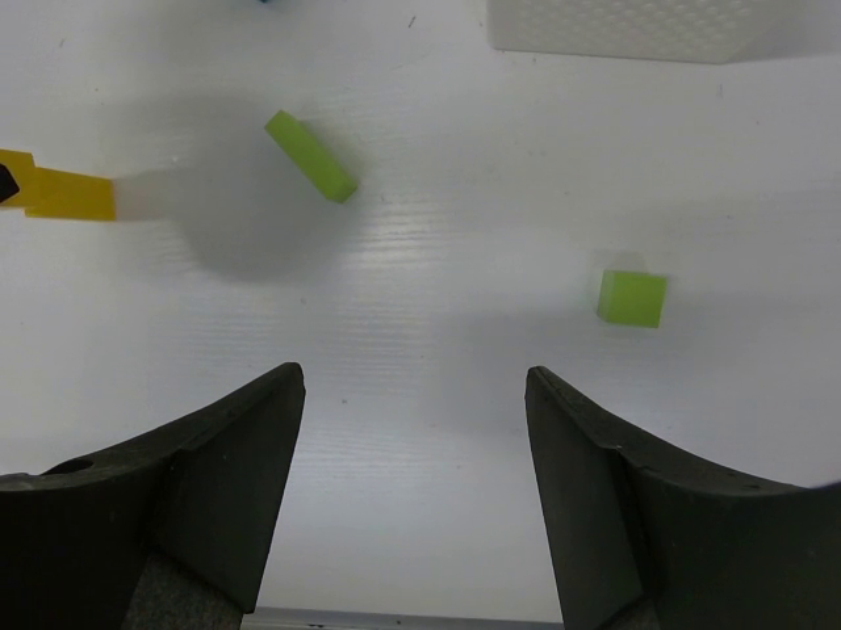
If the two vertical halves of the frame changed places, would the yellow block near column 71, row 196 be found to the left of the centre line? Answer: no
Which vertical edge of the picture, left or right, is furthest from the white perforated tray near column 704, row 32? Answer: left
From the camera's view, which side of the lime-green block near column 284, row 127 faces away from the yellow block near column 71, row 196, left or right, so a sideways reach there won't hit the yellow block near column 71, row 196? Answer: right
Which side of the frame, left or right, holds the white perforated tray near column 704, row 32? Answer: right
